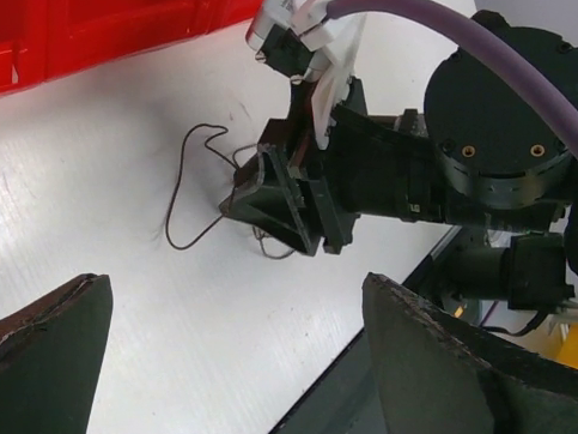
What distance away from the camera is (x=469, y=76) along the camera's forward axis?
8.33 inches

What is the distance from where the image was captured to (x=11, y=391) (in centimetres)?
8.2

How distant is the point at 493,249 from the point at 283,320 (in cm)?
31.3

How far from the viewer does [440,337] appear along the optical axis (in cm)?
9.7

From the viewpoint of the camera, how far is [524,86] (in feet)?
0.59

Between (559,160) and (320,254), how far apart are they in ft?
0.89

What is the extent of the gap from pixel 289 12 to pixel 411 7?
56mm

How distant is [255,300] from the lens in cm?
40.6

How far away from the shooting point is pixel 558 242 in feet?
1.88

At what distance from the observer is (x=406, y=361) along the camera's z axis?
0.11 m

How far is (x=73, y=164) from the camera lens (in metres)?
0.30

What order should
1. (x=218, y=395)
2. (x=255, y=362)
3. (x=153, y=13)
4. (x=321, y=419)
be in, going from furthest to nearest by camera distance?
(x=321, y=419)
(x=255, y=362)
(x=218, y=395)
(x=153, y=13)

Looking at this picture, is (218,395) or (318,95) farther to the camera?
(218,395)

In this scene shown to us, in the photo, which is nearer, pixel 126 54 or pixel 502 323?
pixel 126 54

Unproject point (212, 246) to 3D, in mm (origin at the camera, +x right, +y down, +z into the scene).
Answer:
(-57, 22, 376)

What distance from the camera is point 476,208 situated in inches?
10.33

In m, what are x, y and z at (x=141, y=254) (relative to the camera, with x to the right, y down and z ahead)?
(-0.097, 0.025, 0.332)

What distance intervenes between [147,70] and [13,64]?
113 mm

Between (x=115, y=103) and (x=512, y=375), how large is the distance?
0.983 feet

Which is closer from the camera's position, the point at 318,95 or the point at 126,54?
the point at 318,95

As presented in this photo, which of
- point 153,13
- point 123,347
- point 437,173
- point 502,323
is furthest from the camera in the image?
point 502,323

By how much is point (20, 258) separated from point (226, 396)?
0.600ft

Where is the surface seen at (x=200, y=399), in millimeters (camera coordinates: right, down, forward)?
(-64, 129, 362)
